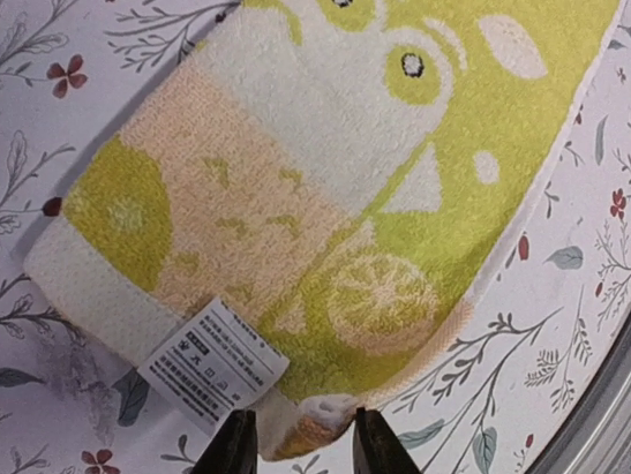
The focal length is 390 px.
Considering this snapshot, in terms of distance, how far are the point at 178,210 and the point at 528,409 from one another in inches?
7.12

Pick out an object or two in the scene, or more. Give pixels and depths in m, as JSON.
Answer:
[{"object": "towel", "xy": [320, 423], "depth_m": 0.118}, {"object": "white label", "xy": [213, 363], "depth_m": 0.112}]

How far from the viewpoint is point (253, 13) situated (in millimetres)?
110

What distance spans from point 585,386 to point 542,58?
17.6 cm

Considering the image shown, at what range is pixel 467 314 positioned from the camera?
13.7 cm

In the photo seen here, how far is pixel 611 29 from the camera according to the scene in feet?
0.532

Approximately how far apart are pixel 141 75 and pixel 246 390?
0.104m

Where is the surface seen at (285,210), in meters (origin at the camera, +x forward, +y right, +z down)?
(0.116, -0.009, -0.008)

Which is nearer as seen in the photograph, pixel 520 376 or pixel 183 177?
pixel 183 177

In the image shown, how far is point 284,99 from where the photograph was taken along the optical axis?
0.114m

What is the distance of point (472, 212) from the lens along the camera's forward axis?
135 millimetres

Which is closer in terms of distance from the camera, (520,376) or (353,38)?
(353,38)

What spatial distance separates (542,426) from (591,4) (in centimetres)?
23.1

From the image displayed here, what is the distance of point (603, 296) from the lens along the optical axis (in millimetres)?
175

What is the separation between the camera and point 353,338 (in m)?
0.124

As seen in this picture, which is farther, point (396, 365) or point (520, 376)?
point (520, 376)

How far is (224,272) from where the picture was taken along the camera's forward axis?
0.112 m

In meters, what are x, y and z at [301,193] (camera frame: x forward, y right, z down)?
(0.117, -0.004, -0.013)
